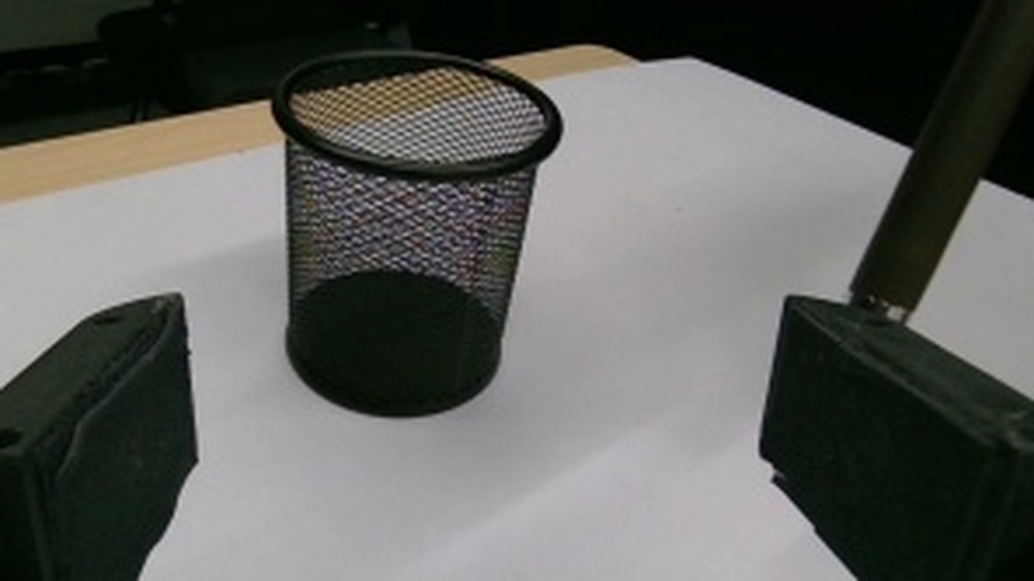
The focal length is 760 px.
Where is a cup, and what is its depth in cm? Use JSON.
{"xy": [419, 130], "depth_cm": 27.3}
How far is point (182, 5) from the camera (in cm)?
121.4
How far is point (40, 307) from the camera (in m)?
0.294
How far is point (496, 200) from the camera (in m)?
0.220
